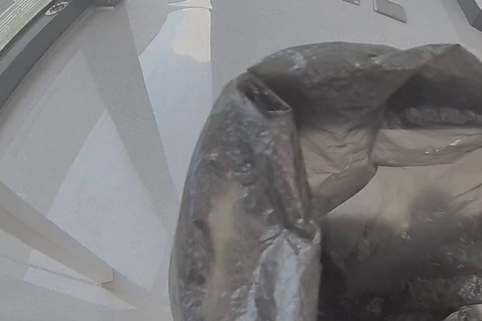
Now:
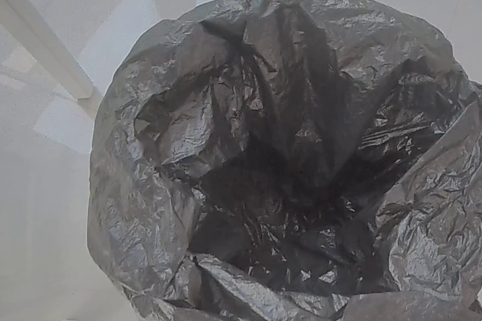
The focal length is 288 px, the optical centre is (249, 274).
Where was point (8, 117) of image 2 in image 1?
[35, 304]
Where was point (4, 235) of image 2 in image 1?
out of view
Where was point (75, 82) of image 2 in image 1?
[93, 269]
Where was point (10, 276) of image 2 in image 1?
out of view
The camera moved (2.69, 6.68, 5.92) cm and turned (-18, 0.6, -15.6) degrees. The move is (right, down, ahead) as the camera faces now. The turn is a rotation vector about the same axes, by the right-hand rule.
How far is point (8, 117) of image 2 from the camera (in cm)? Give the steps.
Match in image 1: (35, 304)
Lens distortion: too large to triangulate
Depth ≈ 31.6 cm
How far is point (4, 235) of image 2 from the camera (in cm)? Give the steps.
Match in image 1: out of view, so can't triangulate
Depth ≈ 33.5 cm
